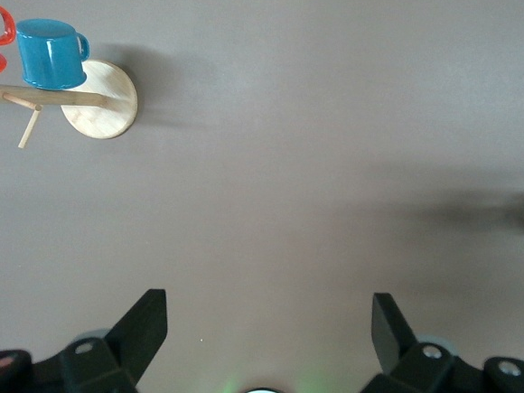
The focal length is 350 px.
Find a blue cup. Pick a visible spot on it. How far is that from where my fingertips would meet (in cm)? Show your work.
Where the fingertips would meet: at (269, 312), depth ≈ 16.4 cm
Blue cup: at (55, 51), depth ≈ 43.4 cm
Forward = object depth - fingertip depth = 43.4 - 16.4 = 27.0 cm
Right of the fingertips ≈ -28.5 cm
Down from the fingertips ≈ -22.2 cm
Total distance = sqrt(forward^2 + right^2 + down^2) = sqrt(27.0^2 + (-28.5)^2 + (-22.2)^2) = 45.1 cm
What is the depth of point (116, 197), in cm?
62.8
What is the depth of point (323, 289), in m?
0.648
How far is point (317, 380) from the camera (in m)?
0.685
